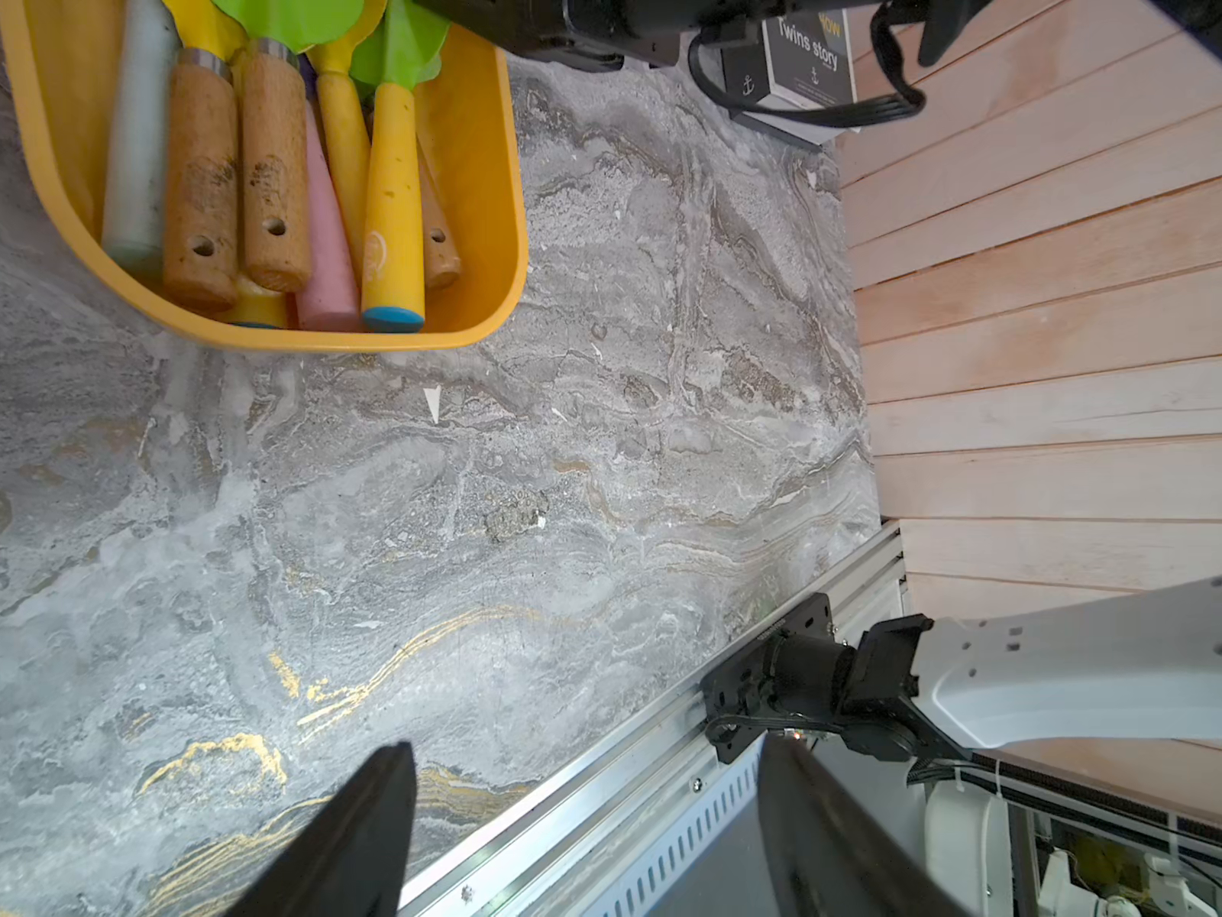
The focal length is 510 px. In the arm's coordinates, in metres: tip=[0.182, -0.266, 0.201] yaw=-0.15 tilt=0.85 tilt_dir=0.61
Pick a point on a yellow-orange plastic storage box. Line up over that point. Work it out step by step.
Yellow-orange plastic storage box: pixel (63, 36)
Spot straight below the gripper: (330, 612)
Gap right in the picture ≈ -0.098 m
Gap up in the picture ≈ 0.205 m
Picture right, in the arm's axes = (cos(yaw), sin(yaw)) = (cos(-0.15), sin(-0.15)) = (0.989, -0.149)
Picture up, in the arm's axes = (-sin(yaw), cos(yaw)) = (0.149, 0.989)
Move = gap right × picture right + gap up × picture up = -0.098 × (0.989, -0.149) + 0.205 × (0.149, 0.989) = (-0.066, 0.217) m
Goal = tip + move = (0.182, -0.266) + (-0.066, 0.217) = (0.116, -0.049) m
Length of the move = √((-0.066)² + 0.217²) = 0.227 m
Lined up already (within 0.02 m)? 0.227 ≥ 0.02, so no
